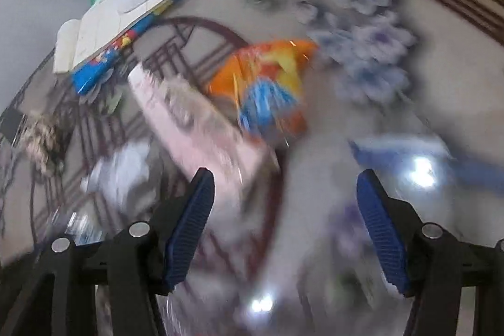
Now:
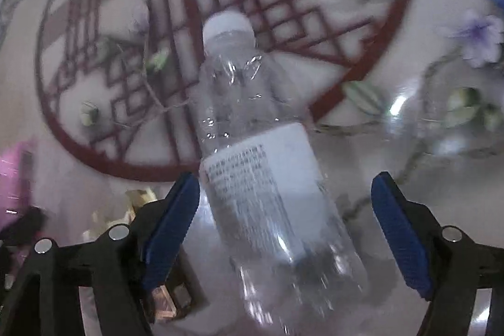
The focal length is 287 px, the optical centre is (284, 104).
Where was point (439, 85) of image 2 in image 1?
[315, 277]
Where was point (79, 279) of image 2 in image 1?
on the gripper
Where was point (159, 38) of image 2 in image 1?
hidden
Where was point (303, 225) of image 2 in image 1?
out of view
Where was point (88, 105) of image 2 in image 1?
hidden
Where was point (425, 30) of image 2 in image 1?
[298, 230]
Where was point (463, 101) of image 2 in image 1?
[340, 286]
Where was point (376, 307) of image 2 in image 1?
out of view
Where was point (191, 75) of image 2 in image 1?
hidden
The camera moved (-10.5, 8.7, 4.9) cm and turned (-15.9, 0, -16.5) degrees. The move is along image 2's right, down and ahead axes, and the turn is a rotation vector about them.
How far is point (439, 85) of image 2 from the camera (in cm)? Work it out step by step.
Match in image 1: (315, 277)
Lens distortion: too large to triangulate
Depth ~ 16.1 cm
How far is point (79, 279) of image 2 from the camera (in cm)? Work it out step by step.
Match in image 1: it moves with the camera, so can't triangulate
Depth ~ 5.5 cm
